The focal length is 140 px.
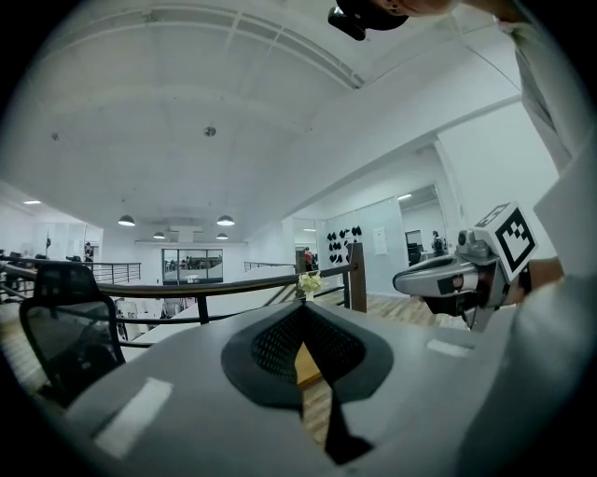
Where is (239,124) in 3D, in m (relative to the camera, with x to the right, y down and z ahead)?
(-1.095, -2.001, 2.006)

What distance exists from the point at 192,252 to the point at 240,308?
16.168ft

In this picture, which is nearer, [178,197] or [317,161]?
[317,161]

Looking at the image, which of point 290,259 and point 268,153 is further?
point 290,259

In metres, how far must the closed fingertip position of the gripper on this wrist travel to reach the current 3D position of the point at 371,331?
0.059

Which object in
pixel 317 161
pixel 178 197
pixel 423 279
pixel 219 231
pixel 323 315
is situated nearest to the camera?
pixel 323 315

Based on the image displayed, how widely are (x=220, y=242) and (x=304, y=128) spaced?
227.30 inches

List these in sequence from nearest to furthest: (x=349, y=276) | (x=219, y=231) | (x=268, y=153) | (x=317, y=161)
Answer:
(x=349, y=276) < (x=317, y=161) < (x=268, y=153) < (x=219, y=231)

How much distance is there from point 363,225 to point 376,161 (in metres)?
2.488

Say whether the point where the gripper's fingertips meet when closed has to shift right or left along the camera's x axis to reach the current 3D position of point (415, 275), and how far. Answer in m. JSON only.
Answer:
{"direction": "right", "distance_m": 0.134}

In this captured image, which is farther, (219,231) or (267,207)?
(219,231)

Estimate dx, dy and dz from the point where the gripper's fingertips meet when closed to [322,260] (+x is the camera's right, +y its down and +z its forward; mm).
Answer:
(710, 761, 4446)

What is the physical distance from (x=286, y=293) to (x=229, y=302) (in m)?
1.081

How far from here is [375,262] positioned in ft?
11.048

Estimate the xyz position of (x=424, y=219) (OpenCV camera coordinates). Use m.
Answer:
(4.316, -0.571, 3.928)

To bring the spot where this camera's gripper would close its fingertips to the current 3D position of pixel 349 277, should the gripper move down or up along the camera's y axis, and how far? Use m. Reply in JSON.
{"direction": "down", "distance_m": 0.458}

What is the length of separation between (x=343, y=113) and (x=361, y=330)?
2.558 meters

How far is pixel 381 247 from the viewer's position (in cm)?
324.7

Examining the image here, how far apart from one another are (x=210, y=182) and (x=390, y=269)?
515.6 cm

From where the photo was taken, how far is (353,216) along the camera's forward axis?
154.70 inches

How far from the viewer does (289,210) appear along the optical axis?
291.2cm

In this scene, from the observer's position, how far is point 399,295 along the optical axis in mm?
2762

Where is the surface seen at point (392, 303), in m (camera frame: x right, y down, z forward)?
(1.954, 1.444, 2.517)

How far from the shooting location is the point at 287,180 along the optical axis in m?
2.947

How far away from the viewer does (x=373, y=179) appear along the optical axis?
3184 millimetres

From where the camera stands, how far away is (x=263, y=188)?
4.055 metres

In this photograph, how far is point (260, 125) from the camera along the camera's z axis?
6.978 feet
